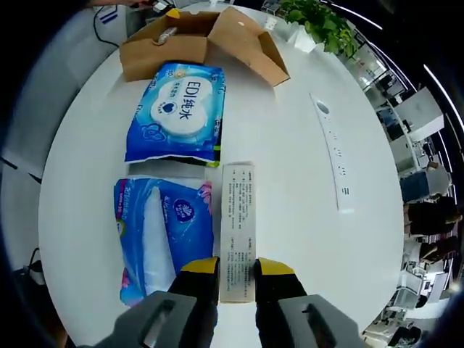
Of the two, the white power strip located at [333, 163] and the blue wipes pack located at [177, 109], the farther is the white power strip.
Measured across, the long white printed pack located at [238, 225] comes to 3 cm.
Relative to the camera, the long white printed pack located at [238, 225] sits at a depth of 12 cm.
